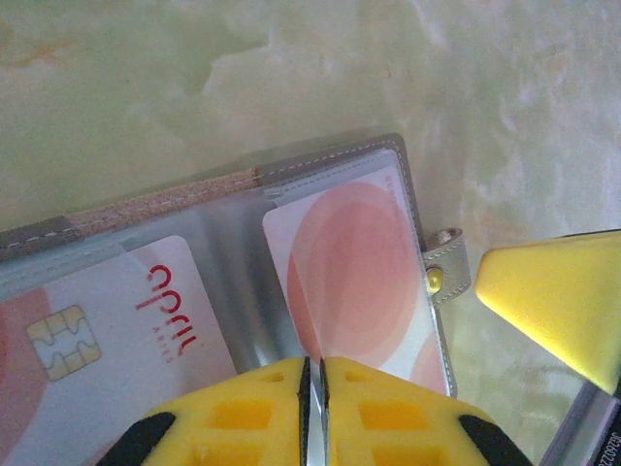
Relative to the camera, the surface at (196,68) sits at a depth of 0.095m.
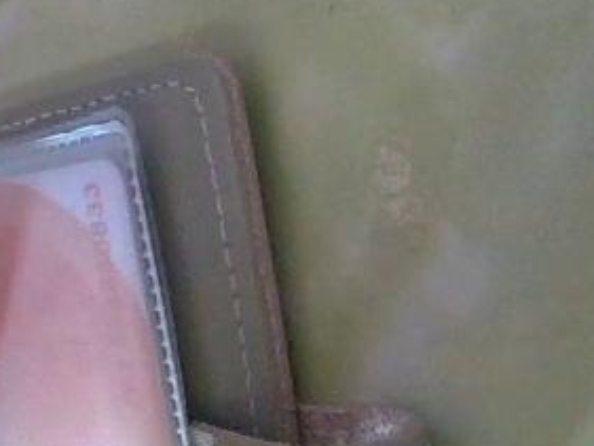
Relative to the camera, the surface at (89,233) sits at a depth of 0.098m.
